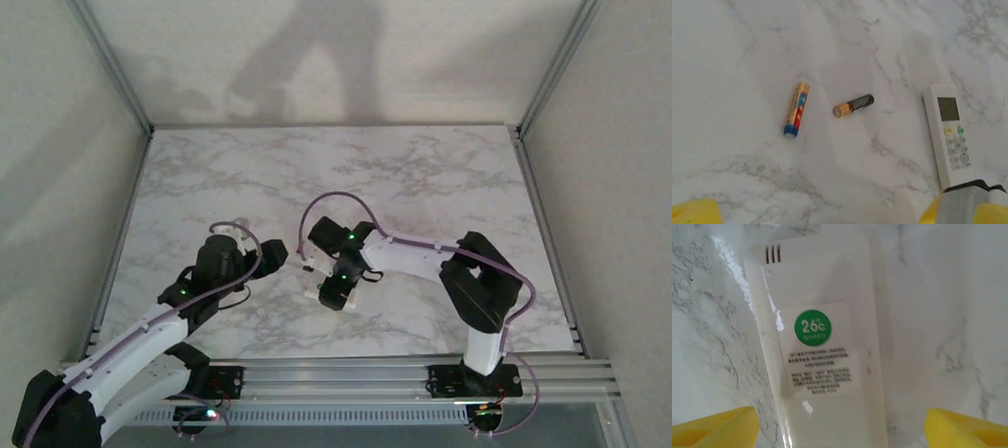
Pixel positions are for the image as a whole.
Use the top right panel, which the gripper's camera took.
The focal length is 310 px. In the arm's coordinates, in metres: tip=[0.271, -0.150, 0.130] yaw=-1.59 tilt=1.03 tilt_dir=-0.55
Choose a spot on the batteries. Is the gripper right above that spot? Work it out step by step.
Batteries: at (796, 109)
Where the gripper would land: (717, 218)
Offset right in the picture ≈ 0.043 m
Offset up in the picture ≈ 0.077 m
Picture right, in the arm's axes = (cos(yaw), sin(yaw)) = (cos(-1.59), sin(-1.59)) = (-0.019, -1.000)
Picture up, in the arm's axes = (-sin(yaw), cos(yaw)) = (1.000, -0.019)
Move = offset right × picture right + offset up × picture up = 0.043 × (-0.019, -1.000) + 0.077 × (1.000, -0.019) = (0.076, -0.044) m
Goal = tip + move = (0.271, -0.150) + (0.076, -0.044) = (0.347, -0.194) m
Length of the move = √(0.076² + (-0.044)²) = 0.088 m
Lined up (within 0.02 m)? 0.088 ≥ 0.02, so no
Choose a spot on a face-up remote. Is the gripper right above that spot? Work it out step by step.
Face-up remote: at (952, 134)
Where the gripper would land: (717, 218)
Offset right in the picture ≈ 0.229 m
Offset up in the picture ≈ 0.091 m
Picture right, in the arm's axes = (cos(yaw), sin(yaw)) = (cos(-1.59), sin(-1.59)) = (-0.019, -1.000)
Picture up, in the arm's axes = (-sin(yaw), cos(yaw)) = (1.000, -0.019)
Move = offset right × picture right + offset up × picture up = 0.229 × (-0.019, -1.000) + 0.091 × (1.000, -0.019) = (0.087, -0.231) m
Goal = tip + move = (0.271, -0.150) + (0.087, -0.231) = (0.358, -0.381) m
Length of the move = √(0.087² + (-0.231)²) = 0.247 m
Lined up (within 0.02 m)? 0.247 ≥ 0.02, so no
